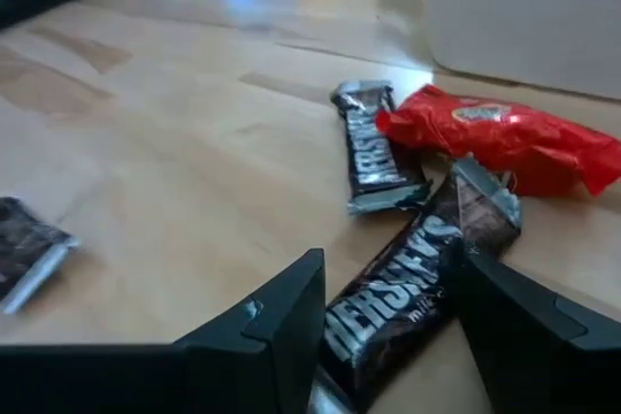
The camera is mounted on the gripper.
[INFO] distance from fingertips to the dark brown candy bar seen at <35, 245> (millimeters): 142
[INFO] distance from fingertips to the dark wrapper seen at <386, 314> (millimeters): 17
